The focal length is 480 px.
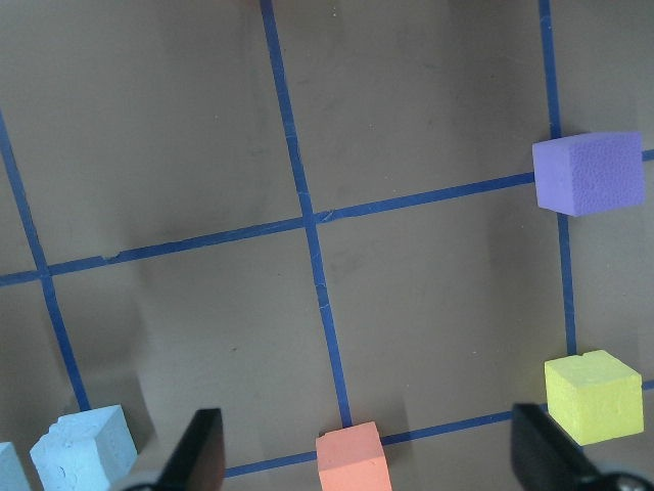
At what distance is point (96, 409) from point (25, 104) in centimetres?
28.5

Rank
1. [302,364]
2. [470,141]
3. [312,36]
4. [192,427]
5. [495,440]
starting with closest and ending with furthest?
[192,427]
[312,36]
[470,141]
[302,364]
[495,440]

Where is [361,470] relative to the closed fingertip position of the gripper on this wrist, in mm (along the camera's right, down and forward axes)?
(17, 143, 264)

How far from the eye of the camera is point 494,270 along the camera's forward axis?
17.97 inches

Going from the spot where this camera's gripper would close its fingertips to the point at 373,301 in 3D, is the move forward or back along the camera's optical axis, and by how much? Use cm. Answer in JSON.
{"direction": "forward", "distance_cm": 29.5}

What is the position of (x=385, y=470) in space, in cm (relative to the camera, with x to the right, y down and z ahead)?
(5.1, 20.1, 42.5)

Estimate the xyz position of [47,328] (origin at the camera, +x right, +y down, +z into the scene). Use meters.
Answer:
(-0.262, 0.077, 0.440)

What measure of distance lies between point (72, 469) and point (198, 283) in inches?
7.45

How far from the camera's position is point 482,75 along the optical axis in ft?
1.374

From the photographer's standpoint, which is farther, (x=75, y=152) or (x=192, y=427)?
(x=75, y=152)

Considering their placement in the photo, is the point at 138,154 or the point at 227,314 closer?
the point at 138,154

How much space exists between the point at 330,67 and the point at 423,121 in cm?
9.4

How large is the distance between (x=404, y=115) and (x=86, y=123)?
0.901ft

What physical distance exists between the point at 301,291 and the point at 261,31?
230 millimetres

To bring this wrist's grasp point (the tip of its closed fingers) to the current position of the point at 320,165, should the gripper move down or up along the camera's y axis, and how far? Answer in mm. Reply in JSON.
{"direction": "up", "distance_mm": 130}

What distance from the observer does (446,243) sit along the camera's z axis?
1.469 feet

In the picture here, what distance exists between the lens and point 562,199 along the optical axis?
1.308 ft

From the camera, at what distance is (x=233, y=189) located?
1.394ft

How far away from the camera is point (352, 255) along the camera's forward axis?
444 millimetres

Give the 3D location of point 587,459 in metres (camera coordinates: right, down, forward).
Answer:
(0.062, 0.051, 0.113)

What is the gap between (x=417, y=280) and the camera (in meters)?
0.453

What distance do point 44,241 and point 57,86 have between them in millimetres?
136

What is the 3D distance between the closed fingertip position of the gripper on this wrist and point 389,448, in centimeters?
36.5

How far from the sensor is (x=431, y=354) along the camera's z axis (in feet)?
1.542

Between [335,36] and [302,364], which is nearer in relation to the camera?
[335,36]

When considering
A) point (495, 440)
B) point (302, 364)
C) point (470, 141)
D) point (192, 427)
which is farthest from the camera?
point (495, 440)

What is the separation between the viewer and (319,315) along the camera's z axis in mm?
454
